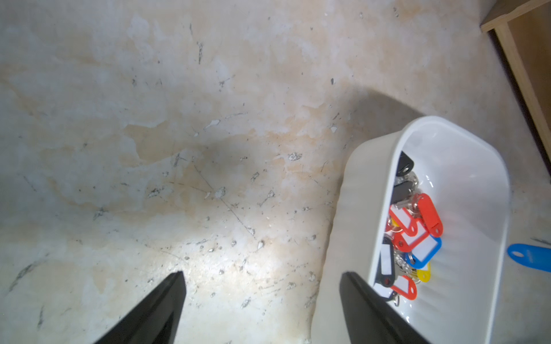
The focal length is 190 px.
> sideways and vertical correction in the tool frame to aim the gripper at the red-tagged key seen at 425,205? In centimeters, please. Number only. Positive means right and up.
(18.5, -4.8)
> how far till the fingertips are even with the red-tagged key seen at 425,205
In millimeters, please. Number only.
124
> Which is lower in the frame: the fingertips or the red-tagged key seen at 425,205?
the fingertips
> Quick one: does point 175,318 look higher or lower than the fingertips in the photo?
lower
